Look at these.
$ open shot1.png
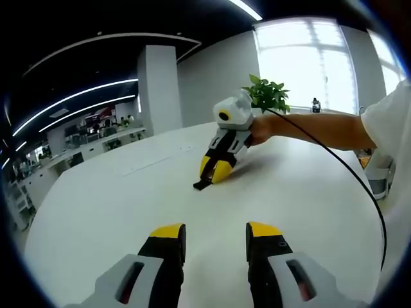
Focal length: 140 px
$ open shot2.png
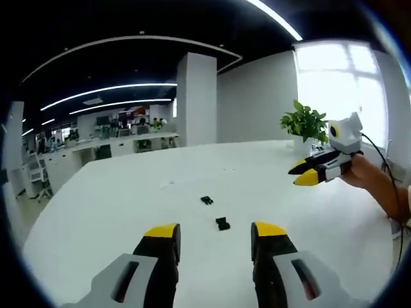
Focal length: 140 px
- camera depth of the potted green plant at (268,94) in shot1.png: 756 mm
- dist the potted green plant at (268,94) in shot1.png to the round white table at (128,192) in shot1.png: 902 mm
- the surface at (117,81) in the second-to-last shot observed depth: 2955 mm
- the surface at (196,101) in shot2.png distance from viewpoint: 2527 mm
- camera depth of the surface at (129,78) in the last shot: 3030 mm
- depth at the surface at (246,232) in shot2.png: 190 mm
